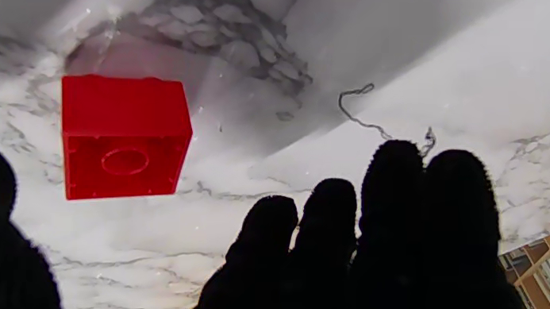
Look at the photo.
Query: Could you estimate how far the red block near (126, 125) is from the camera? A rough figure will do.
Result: Approximately 11 cm
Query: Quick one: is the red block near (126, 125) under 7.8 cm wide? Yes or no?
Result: Yes
